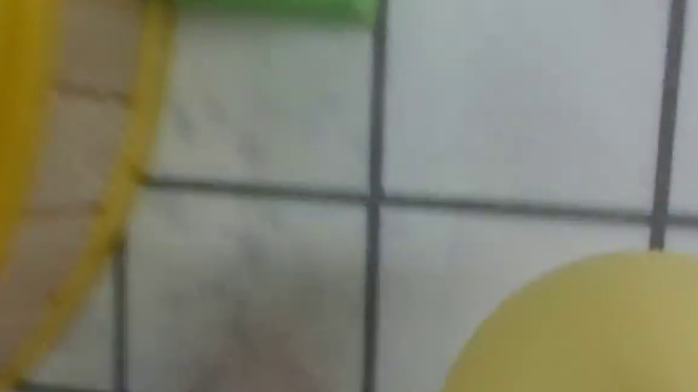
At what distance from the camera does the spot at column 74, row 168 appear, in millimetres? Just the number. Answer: 171
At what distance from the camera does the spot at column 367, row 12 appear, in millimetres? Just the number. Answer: 176
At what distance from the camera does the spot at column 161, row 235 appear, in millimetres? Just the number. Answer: 205
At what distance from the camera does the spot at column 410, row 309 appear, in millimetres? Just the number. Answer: 201
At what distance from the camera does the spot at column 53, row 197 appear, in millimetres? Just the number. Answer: 166
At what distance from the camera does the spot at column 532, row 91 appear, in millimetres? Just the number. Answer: 193
